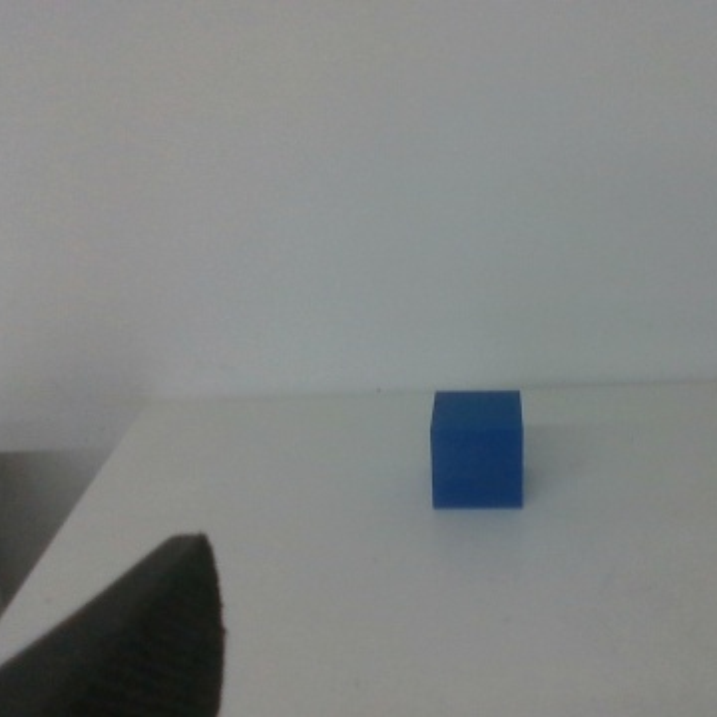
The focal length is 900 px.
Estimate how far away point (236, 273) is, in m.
0.611
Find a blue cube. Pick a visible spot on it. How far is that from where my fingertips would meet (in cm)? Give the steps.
Where the fingertips would meet: pixel (498, 593), depth ~ 11.9 cm
Blue cube: pixel (477, 419), depth ~ 49.3 cm
Ahead = object depth - fingertip depth = 49.3 - 11.9 = 37.4 cm
Right of the fingertips ~ 0.1 cm
Down from the fingertips ~ 0.2 cm
Distance = sqrt(ahead**2 + right**2 + down**2) = sqrt(37.4**2 + 0.1**2 + 0.2**2) = 37.4 cm
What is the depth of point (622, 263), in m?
0.612
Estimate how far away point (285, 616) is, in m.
0.425
